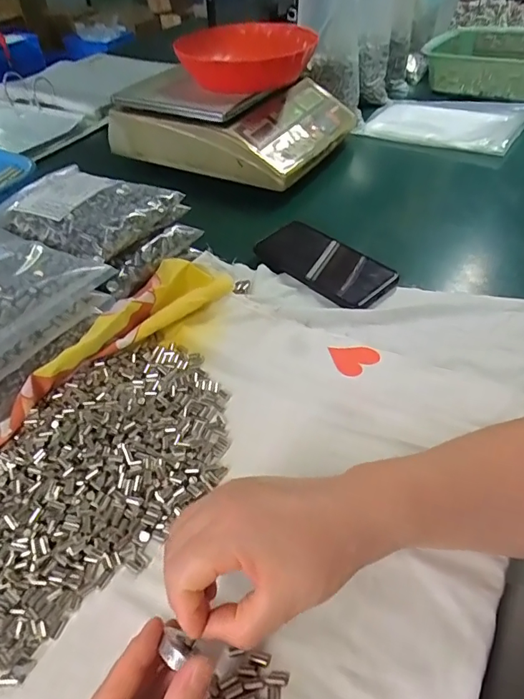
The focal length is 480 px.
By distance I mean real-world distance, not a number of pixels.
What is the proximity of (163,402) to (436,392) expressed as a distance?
0.777 feet

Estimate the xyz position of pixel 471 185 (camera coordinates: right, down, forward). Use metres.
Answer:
(0.311, -0.243, 0.706)

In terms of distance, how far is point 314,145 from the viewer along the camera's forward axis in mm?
706

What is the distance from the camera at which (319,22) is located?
825 millimetres

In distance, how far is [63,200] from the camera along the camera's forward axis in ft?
1.582

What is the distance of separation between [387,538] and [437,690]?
3.79 inches

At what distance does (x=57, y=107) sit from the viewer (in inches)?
37.00

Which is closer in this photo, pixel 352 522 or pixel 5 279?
pixel 352 522

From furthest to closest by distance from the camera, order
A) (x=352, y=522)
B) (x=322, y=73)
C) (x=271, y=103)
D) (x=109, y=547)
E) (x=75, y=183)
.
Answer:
(x=322, y=73), (x=271, y=103), (x=75, y=183), (x=109, y=547), (x=352, y=522)

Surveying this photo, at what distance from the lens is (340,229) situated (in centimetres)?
78.5

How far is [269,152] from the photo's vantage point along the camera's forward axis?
2.159 feet

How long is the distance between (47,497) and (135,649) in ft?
0.485

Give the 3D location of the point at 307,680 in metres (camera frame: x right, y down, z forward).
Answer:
(0.026, 0.188, 0.270)

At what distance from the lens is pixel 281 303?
0.494m

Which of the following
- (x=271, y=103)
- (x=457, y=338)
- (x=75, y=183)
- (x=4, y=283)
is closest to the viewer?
(x=4, y=283)

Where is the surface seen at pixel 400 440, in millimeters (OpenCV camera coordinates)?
(111, 73, 380)

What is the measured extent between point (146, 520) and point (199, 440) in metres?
0.075

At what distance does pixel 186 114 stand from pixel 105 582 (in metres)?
0.588

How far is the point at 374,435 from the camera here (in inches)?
15.18

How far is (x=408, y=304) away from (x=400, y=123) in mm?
484

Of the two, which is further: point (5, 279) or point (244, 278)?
point (244, 278)

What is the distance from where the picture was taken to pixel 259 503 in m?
0.241
